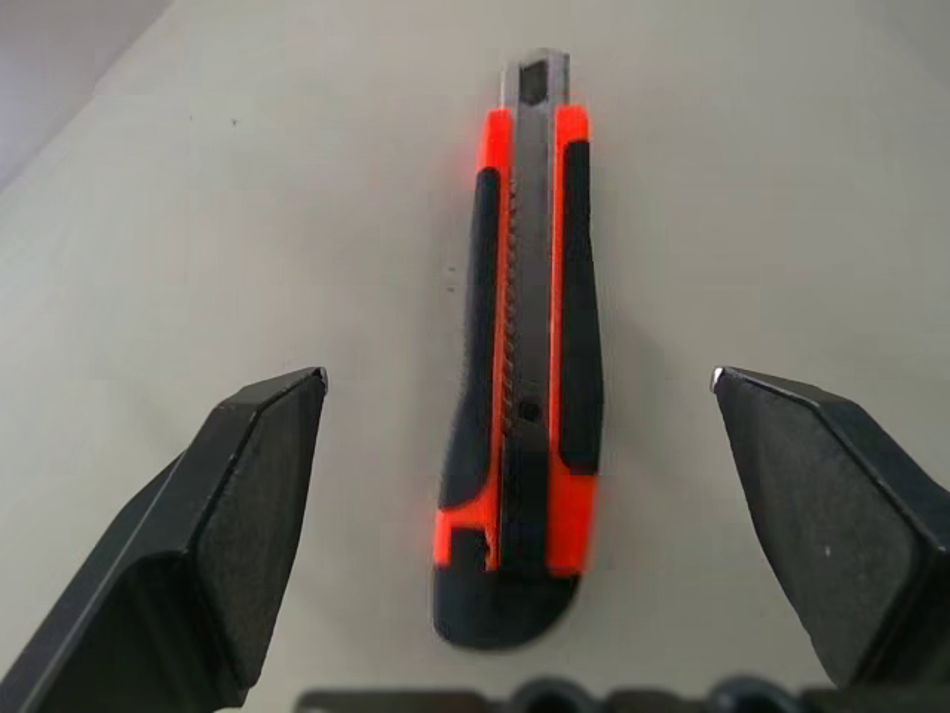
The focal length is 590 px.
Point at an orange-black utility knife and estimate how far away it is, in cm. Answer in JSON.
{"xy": [520, 479], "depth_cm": 12.3}
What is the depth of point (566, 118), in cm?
13.7
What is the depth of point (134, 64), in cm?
16.7
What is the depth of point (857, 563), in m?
0.07
